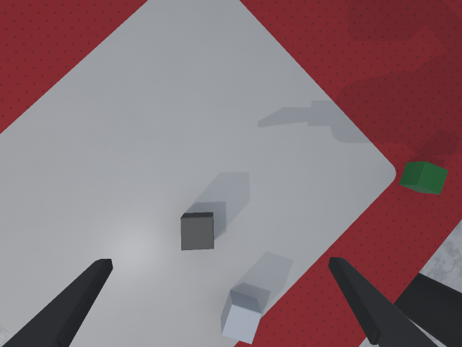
the cube located at (424, 177) depth (from camera) - 26.8 centimeters
pixel (411, 83) → the cube located at (424, 177) length - 11.6 centimeters
line length pixel (217, 253) to the block located at (197, 230) - 5.1 centimeters
viewer distance to the block located at (197, 230) - 24.5 centimeters
measured depth of pixel (294, 103) - 28.6 centimeters
pixel (13, 196) depth - 26.4 centimeters
lens-to-pixel (61, 204) distance - 26.7 centimeters
